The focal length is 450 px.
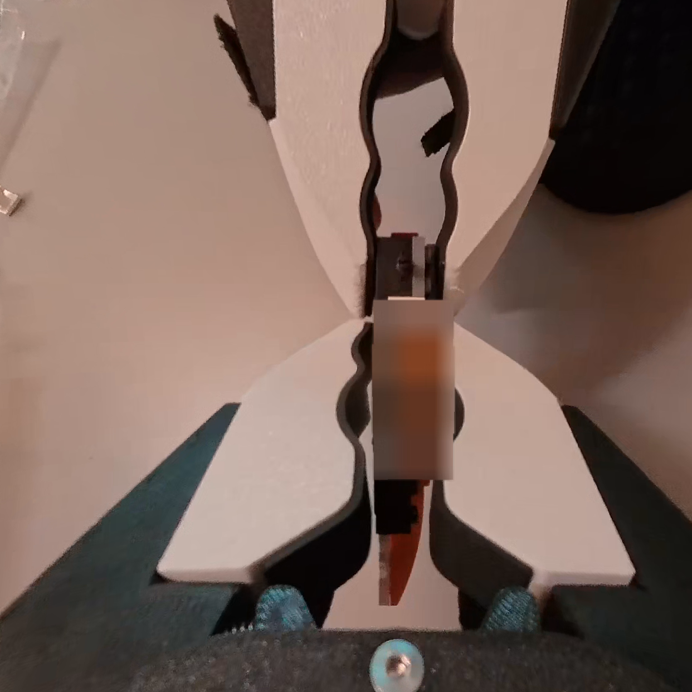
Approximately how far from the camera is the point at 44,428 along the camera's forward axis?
29.6 centimetres

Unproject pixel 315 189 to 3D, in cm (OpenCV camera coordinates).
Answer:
(-0.6, -4.0, 11.9)

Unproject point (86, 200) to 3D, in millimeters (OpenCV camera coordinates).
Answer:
(-175, -101, 347)

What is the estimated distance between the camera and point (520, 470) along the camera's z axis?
0.075 metres

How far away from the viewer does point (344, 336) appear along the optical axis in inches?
4.60

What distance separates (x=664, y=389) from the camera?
179mm

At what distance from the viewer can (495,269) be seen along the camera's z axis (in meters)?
0.225

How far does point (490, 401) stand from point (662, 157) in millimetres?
184

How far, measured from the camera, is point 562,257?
0.701 feet

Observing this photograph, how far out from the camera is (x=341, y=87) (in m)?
0.112

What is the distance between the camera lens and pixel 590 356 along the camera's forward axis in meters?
0.195

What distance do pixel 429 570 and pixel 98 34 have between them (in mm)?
473

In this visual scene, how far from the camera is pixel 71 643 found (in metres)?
0.058

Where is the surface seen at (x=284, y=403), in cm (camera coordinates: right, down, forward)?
(-1.1, 1.2, 9.6)
